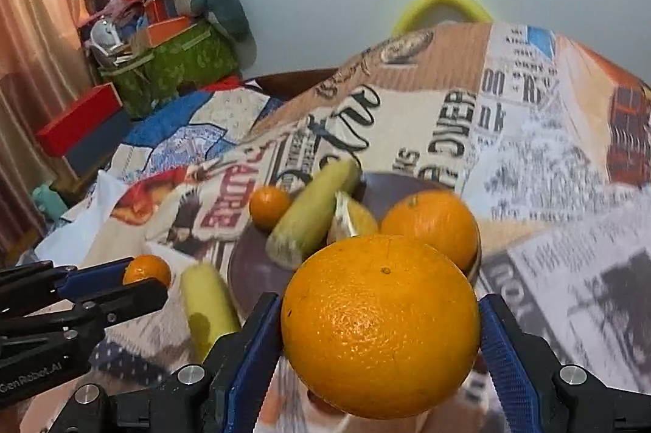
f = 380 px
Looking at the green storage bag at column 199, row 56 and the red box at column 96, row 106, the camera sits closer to the red box.
